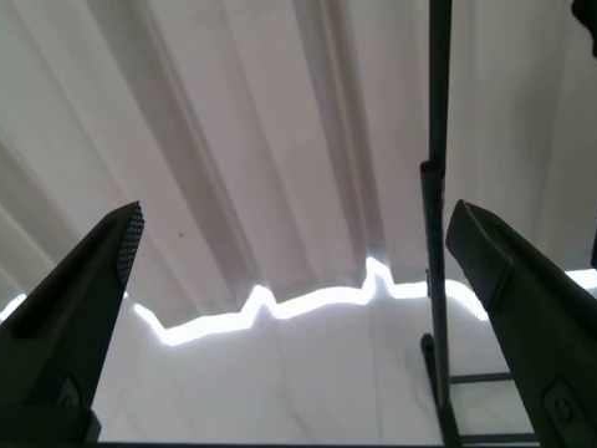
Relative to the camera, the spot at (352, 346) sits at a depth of 45.1 inches.
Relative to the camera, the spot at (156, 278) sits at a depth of 46.6 inches.
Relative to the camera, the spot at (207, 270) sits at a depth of 45.7 inches.
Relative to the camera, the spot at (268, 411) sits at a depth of 41.9 inches.
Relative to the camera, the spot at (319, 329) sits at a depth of 47.2 inches.
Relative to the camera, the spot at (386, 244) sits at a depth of 44.5 inches.
